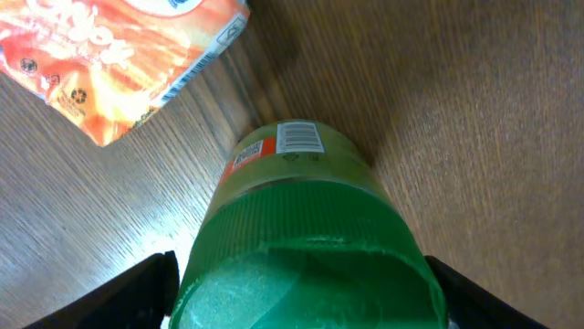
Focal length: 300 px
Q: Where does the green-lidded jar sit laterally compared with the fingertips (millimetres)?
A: Right 4 mm.
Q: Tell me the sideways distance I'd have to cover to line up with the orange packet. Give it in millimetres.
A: Left 60 mm.
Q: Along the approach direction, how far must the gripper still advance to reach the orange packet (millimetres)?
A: 30 mm.
